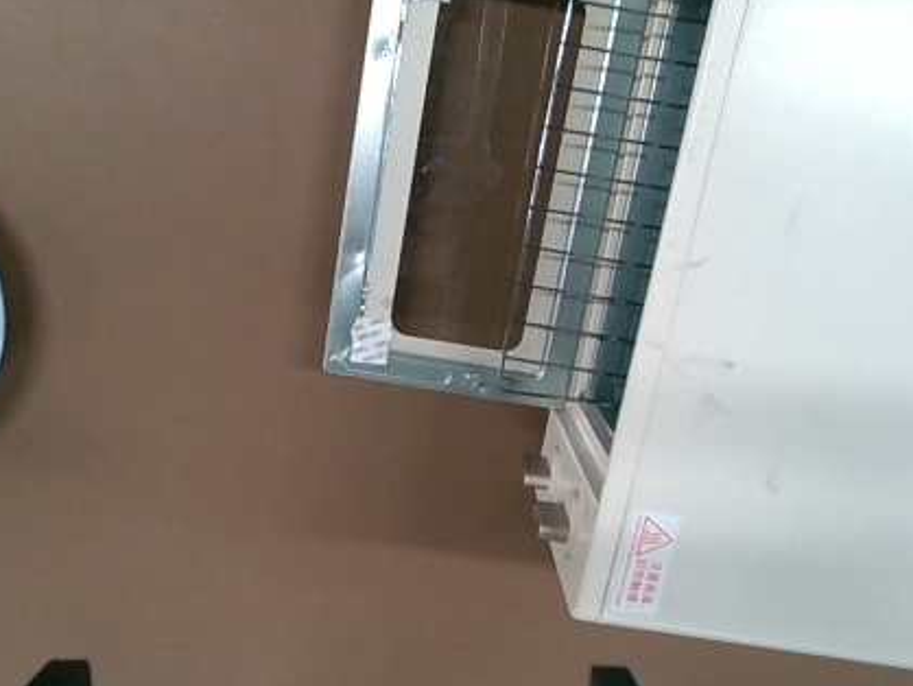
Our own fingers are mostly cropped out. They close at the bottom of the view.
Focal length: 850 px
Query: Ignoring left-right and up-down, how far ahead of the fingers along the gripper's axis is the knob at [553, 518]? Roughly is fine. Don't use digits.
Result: Three hundred eight millimetres.
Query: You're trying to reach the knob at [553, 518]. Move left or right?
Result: Right.
